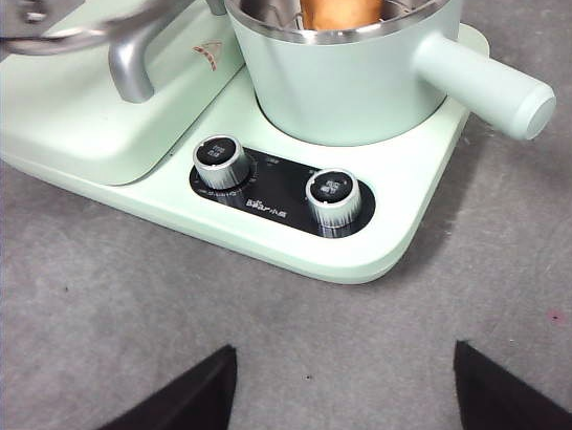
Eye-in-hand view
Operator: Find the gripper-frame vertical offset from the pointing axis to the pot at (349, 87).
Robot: Approximately 5.8cm up.
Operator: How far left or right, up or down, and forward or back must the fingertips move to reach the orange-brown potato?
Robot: Looks like 1.1cm to the left, 10.2cm up and 23.2cm forward.
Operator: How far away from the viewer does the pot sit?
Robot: Looks like 29.1cm.
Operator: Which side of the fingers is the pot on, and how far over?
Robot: Close to 0.4cm to the right.
